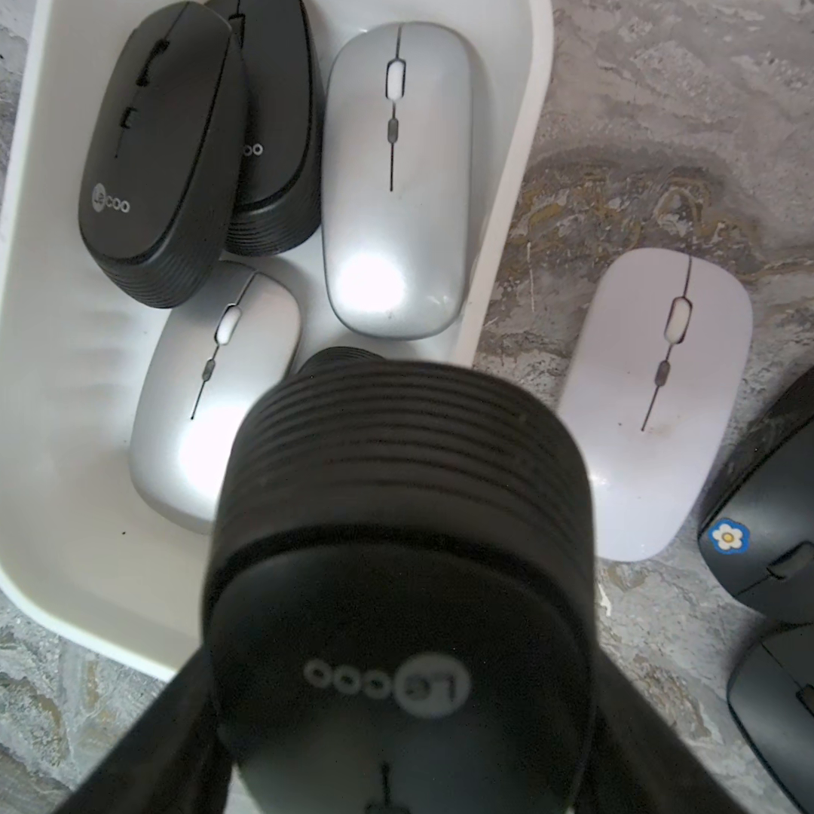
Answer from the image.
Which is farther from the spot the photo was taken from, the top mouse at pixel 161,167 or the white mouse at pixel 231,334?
white mouse
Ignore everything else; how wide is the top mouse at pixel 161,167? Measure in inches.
1.9
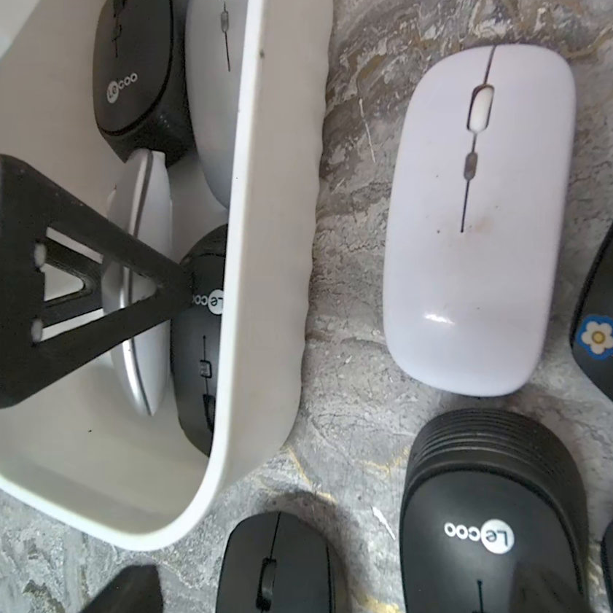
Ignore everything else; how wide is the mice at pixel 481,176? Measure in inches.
2.2
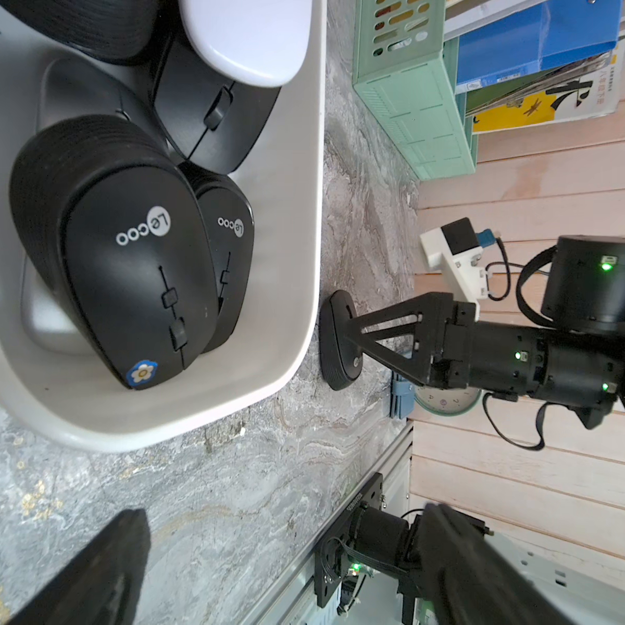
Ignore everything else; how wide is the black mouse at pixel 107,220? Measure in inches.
2.2
